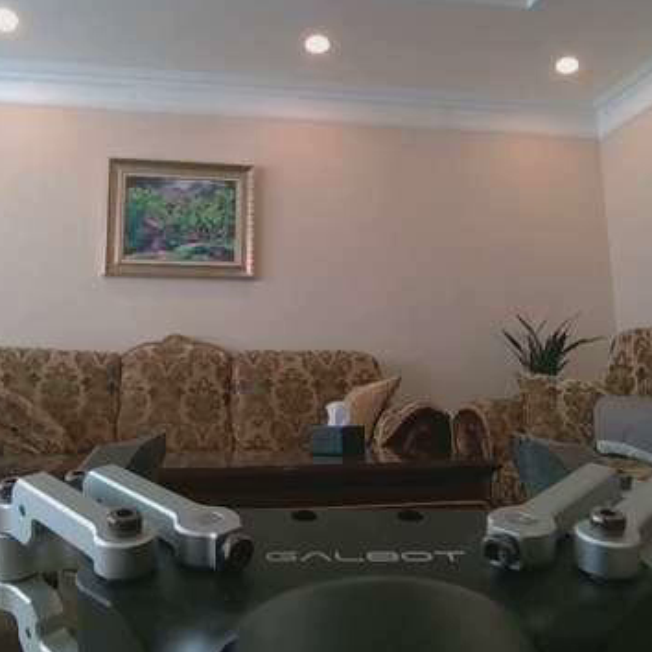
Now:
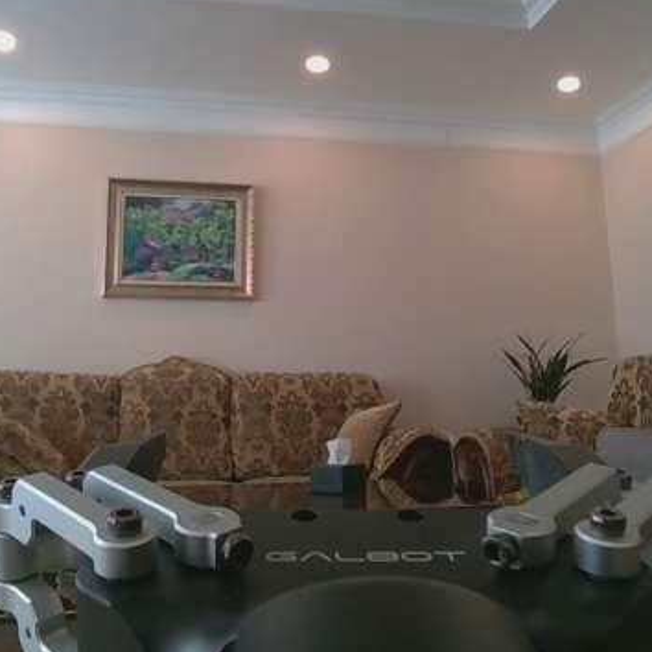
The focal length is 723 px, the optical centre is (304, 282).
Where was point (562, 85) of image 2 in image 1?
[561, 66]
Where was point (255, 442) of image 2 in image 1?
[255, 418]
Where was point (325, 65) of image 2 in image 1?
[324, 45]
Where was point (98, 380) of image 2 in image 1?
[99, 357]
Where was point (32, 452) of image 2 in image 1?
[33, 423]
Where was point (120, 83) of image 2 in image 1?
[121, 64]
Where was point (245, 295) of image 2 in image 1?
[246, 275]
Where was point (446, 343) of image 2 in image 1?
[445, 323]
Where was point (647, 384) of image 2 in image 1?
[644, 354]
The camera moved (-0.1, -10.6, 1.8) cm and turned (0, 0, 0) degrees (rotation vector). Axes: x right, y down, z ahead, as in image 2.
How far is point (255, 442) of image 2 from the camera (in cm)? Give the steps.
Match in image 1: (255, 418)
Lens distortion: small
With the camera's turn undone = (255, 418) rotated by (0, 0, 0) degrees = (255, 418)
Parallax in y = 418 - 442 = -24 px
Pixels from centre = 418 - 282 = 136 px
Depth = (focal length * move down - pixels from centre * move ahead) / parallax = (723 * (-10.6) - 136 * 1.8) / (-24) = (-7663.8 - 244.8) / (-24) = -7908.6 / (-24) = 329.5 cm
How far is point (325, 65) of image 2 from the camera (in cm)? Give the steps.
Match in image 1: (324, 45)
Lens distortion: small
With the camera's turn undone = (324, 45) rotated by (0, 0, 0) degrees = (324, 45)
Parallax in y = 45 - 65 = -20 px
Pixels from centre = 45 - 282 = -237 px
Depth = (focal length * move down - pixels from centre * move ahead) / parallax = (723 * (-10.6) - (-237) * 1.8) / (-20) = (-7663.8 - (-426.6)) / (-20) = -7237.2 / (-20) = 361.9 cm
